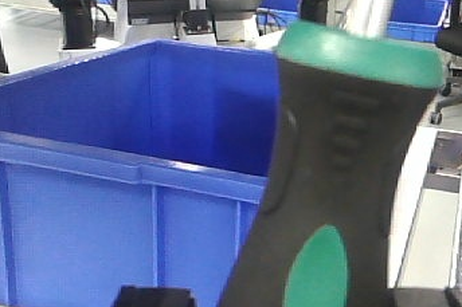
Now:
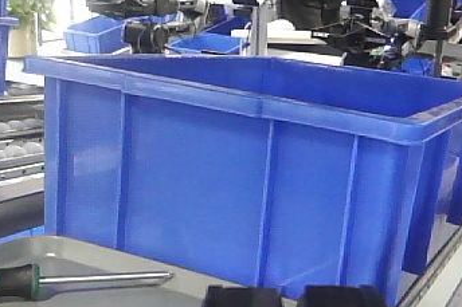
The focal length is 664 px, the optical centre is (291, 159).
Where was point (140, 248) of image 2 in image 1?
[33, 302]
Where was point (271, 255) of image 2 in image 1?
hidden
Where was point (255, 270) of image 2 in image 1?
out of view
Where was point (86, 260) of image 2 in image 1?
out of view
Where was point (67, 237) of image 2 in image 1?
out of view
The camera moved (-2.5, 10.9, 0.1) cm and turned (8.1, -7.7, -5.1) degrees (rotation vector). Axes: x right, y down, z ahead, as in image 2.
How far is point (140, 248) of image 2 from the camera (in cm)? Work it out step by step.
Match in image 1: (33, 302)
Lens distortion: small
Corrected for the turn = (33, 302) rotated by (-8.1, 7.7, 5.1) degrees = (108, 375)
Disparity in y = 375 - 248 = 127 px
Pixels from centre = 375 - 159 = 216 px
Depth = (focal length · move down - pixels from centre · move ahead) / disparity = (664 · 10.9 - 216 · 0.1) / 127 = (7237.6 - 21.6) / 127 = 7216 / 127 = 56.8 cm
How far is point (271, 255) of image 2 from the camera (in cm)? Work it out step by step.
Match in image 1: hidden, so can't triangulate
Depth ≈ 50.9 cm
